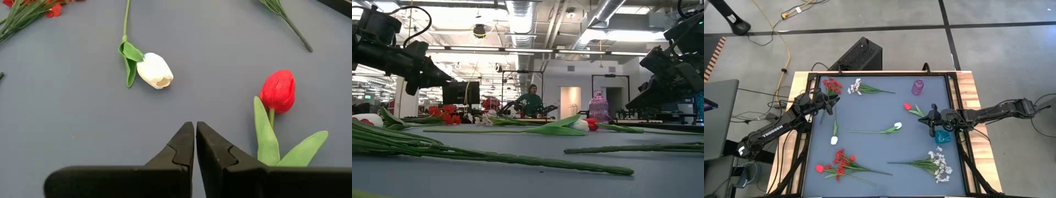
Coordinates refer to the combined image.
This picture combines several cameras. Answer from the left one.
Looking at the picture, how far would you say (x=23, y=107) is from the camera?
201mm

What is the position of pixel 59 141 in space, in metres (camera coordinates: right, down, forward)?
(-0.116, 0.040, 0.170)

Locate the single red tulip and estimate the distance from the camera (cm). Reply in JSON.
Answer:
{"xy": [277, 91], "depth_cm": 16.7}

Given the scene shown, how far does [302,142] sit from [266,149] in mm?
32

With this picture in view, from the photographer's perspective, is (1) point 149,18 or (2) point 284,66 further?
(1) point 149,18

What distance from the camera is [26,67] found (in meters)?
0.250

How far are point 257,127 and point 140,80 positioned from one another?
143 mm

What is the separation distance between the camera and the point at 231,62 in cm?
23.7

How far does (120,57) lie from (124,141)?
0.446 ft

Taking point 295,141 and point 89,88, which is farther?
point 89,88

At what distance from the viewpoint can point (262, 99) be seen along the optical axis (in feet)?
0.585

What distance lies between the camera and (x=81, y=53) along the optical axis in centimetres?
26.7

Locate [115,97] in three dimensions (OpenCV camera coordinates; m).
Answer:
(-0.073, -0.003, 0.205)

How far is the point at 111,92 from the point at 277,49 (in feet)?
0.770

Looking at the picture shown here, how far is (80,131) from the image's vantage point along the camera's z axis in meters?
0.176

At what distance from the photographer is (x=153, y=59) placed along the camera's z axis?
0.654ft

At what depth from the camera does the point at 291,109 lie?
18.3 cm

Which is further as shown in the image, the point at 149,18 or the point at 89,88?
the point at 149,18
